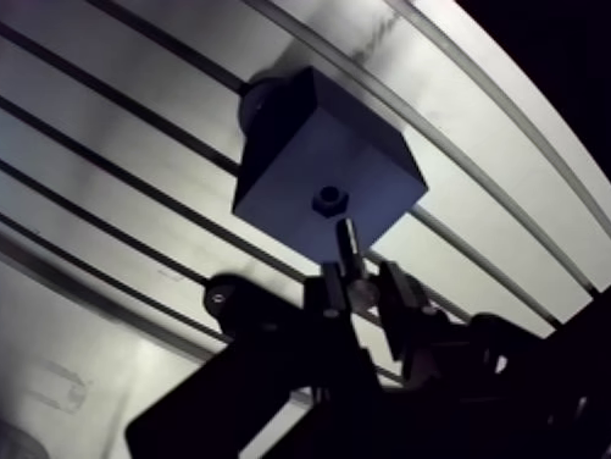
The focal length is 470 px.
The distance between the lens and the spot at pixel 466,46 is 26.0 cm.
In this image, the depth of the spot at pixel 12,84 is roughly 26.0 cm.
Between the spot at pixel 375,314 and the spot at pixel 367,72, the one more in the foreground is the spot at pixel 367,72.
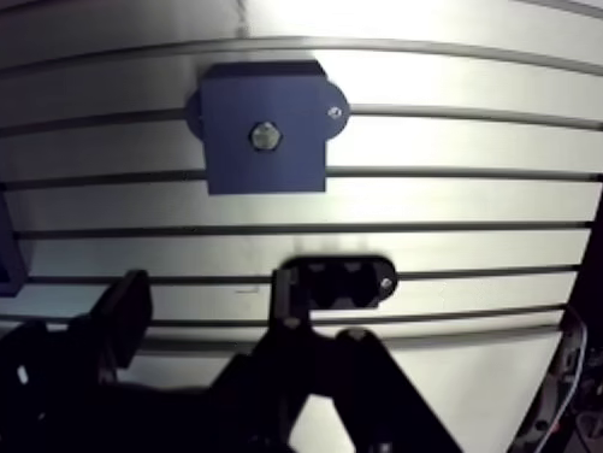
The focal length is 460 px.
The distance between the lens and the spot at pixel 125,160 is 34.5 cm.
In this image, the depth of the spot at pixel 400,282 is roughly 41.0 cm.
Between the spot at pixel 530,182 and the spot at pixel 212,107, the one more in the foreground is the spot at pixel 212,107.
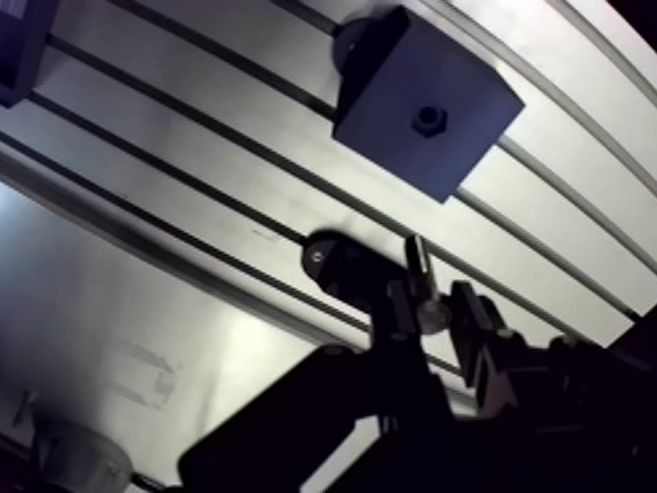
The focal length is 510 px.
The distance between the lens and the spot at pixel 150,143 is 34.6 cm.
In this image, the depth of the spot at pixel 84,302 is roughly 42.7 cm.
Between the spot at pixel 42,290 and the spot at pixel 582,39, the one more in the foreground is the spot at pixel 582,39.
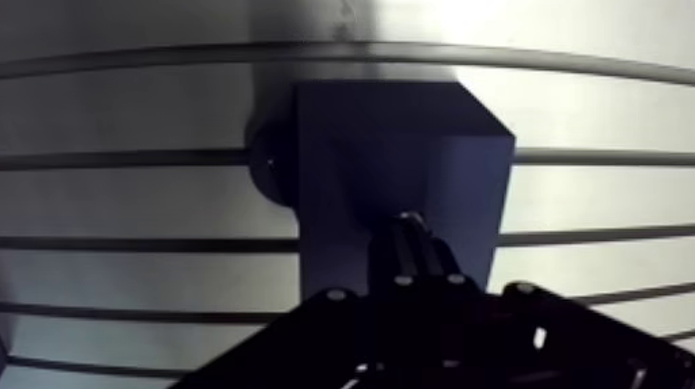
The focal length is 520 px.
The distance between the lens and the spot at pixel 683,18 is 22.4 cm.
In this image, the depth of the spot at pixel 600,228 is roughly 27.9 cm.
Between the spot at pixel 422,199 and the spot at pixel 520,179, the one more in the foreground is the spot at pixel 422,199.
